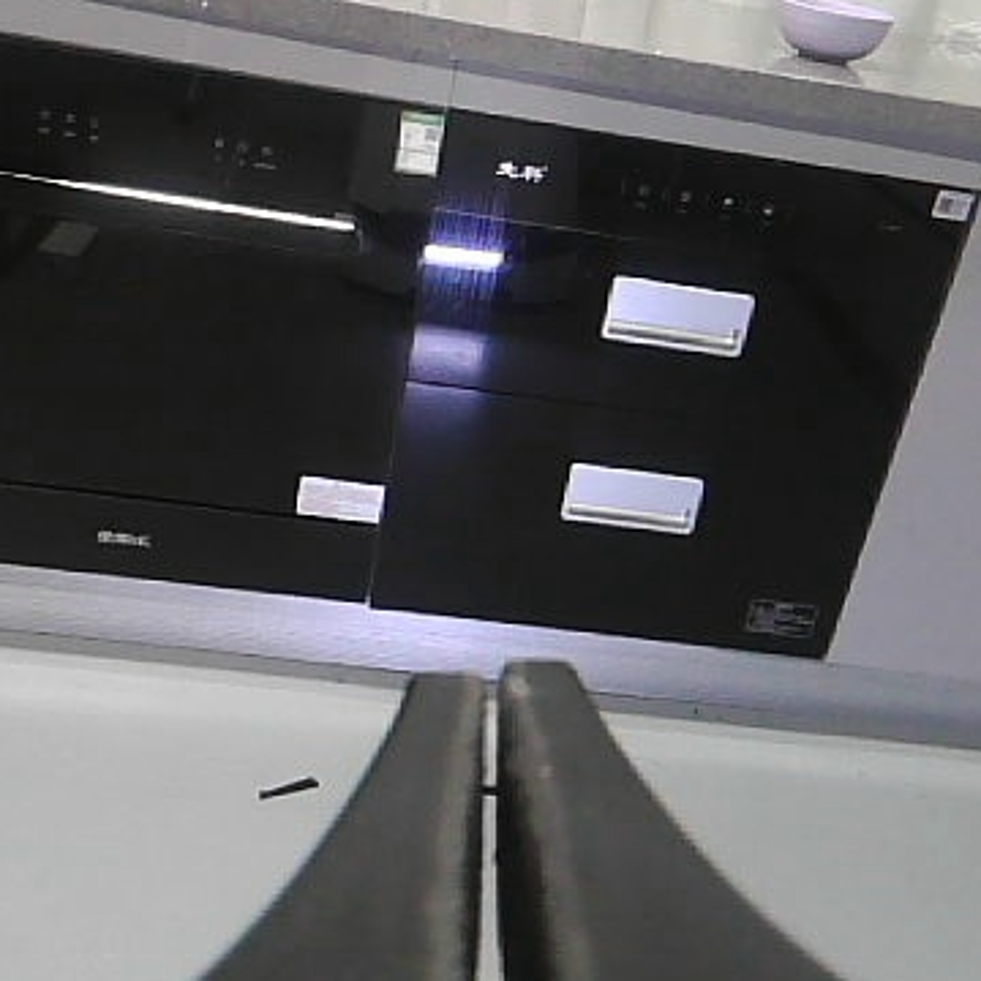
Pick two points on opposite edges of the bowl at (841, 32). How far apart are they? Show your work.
Physical size ≈ 11.2 cm
Edges: (779, 22), (881, 39)
Apparent size = sqrt((881 - 779)^2 + (39 - 22)^2) = 103 px
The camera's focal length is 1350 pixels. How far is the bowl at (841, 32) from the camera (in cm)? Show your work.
Depth = focal length * physical size / apparent size = 1350 * 11.2 / 103 = 146.8 cm
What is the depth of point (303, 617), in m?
1.66
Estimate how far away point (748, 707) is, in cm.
175.2
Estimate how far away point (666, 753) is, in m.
1.67
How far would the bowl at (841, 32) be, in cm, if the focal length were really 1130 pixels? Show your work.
Depth = focal length * physical size / apparent size = 1130 * 11.2 / 103 = 122.9 cm
